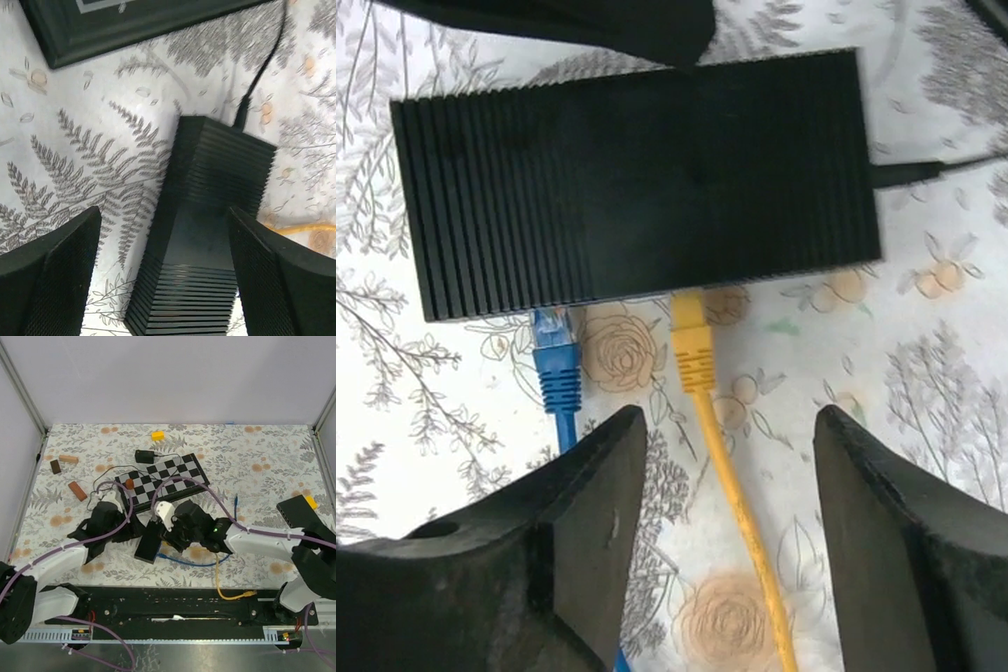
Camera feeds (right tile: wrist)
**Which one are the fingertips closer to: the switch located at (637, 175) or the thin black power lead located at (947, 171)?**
The switch.

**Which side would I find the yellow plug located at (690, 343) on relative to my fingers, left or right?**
Left.

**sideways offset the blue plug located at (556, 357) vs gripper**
Left: 0.054 meters.

